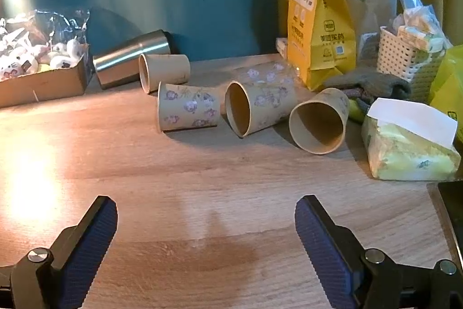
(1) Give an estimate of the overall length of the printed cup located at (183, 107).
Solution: 0.083 m
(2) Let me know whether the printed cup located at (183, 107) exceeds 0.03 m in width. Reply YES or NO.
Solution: YES
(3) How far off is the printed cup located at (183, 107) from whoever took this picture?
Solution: 0.371 m
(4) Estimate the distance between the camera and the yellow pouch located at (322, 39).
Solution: 0.425 m
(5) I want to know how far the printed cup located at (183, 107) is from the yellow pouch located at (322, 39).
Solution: 0.259 m
